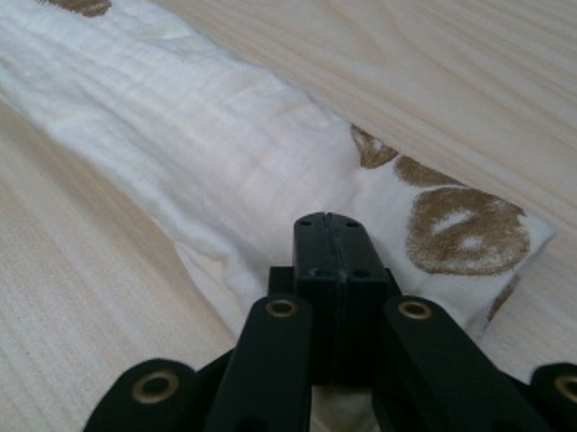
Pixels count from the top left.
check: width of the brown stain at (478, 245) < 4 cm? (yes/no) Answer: yes
